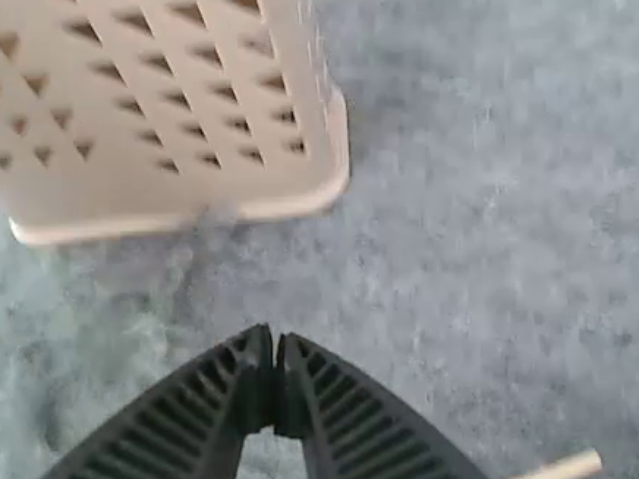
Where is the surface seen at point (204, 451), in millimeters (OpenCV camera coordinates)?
(-16, 30, 94)

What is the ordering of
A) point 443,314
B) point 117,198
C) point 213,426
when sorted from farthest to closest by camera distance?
point 117,198
point 443,314
point 213,426

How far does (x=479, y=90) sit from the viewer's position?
26.1cm

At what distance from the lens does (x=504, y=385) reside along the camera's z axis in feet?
0.646

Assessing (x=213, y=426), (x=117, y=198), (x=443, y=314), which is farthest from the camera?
(x=117, y=198)

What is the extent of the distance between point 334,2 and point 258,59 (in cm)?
13.5

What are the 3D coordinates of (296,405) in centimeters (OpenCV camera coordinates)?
(-0.4, 2.9, 11.5)

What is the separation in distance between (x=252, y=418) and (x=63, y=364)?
0.454ft

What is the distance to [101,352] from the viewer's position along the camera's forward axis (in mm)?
233

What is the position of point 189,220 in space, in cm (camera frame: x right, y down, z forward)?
(-5.0, -0.7, 25.4)

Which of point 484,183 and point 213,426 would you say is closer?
point 213,426

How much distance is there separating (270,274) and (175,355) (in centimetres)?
4.2

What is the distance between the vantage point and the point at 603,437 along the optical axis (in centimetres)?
18.4

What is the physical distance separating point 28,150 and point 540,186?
181mm

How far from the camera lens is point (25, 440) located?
0.222m

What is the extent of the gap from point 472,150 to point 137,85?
0.121 metres

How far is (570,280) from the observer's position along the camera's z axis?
0.209 metres

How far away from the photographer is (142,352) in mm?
229

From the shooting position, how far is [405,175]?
0.244 metres

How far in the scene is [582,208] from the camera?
221 mm

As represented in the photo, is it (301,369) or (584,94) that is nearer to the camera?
(301,369)

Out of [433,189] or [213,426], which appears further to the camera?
[433,189]
